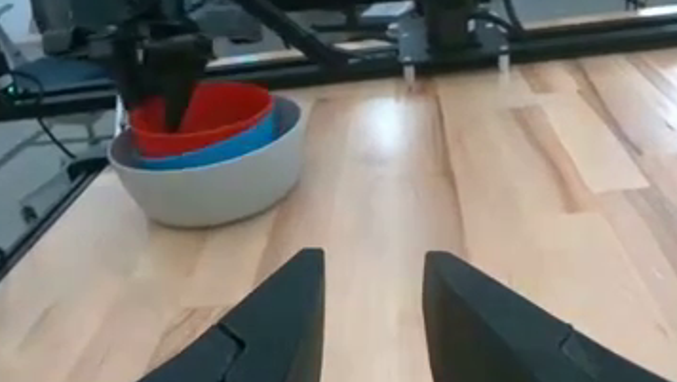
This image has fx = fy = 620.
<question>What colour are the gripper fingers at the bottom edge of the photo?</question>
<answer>The gripper fingers are black.</answer>
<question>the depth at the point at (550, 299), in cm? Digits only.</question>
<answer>35.1</answer>
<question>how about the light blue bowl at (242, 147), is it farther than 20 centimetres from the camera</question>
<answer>Yes.</answer>
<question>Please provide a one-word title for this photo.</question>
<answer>Robotics</answer>
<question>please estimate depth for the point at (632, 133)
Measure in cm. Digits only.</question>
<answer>52.0</answer>
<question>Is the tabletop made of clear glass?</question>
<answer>No, it has a wood-grain surface.</answer>
